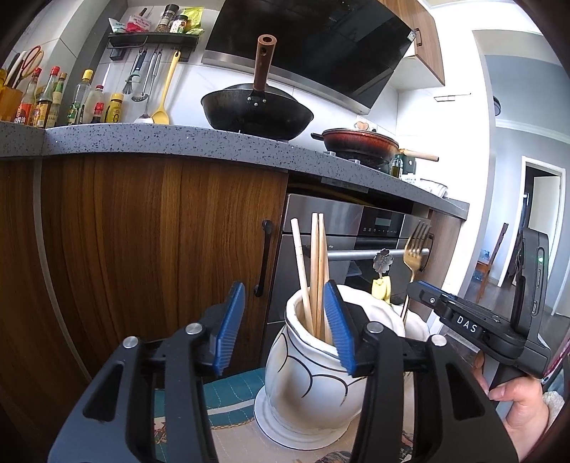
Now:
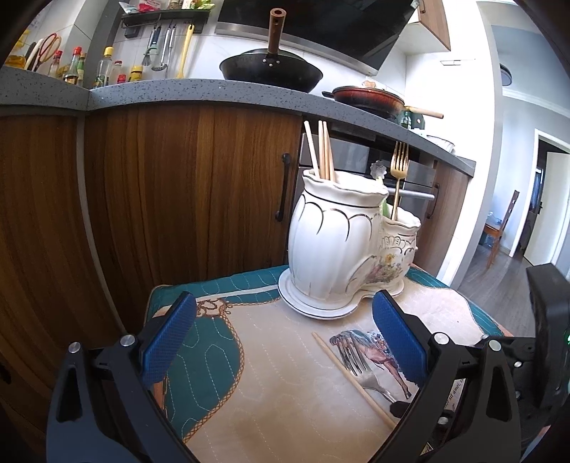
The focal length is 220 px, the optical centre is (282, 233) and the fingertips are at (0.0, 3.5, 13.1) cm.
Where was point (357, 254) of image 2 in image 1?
[352, 411]
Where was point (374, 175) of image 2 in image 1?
[378, 269]
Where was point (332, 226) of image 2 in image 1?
[324, 392]
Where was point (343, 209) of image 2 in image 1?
[340, 376]
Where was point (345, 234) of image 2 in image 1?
[340, 399]
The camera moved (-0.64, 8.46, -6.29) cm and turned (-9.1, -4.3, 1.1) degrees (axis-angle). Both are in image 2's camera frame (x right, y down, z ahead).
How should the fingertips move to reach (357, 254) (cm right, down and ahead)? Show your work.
Same point in image 1: (352, 411)
Lens distortion: too large to triangulate
Depth by eye ≈ 18.4 cm
Right of the camera ≈ 6.6 cm
Down from the camera ≈ 1.8 cm
From the fingertips = (right, down, depth) - fingertips = (6.6, 1.8, 18.4) - (0.0, 3.5, 13.1) = (6.6, -1.7, 5.3) cm
Between the fingers? no
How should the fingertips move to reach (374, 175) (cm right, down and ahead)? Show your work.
Same point in image 1: (378, 269)
Lens distortion: too large to triangulate
Depth by eye ≈ 28.8 cm
Right of the camera ≈ 13.2 cm
Down from the camera ≈ -8.4 cm
From the fingertips = (right, down, depth) - fingertips = (13.2, -8.4, 28.8) - (0.0, 3.5, 13.1) = (13.2, -11.9, 15.7) cm
Between the fingers? no
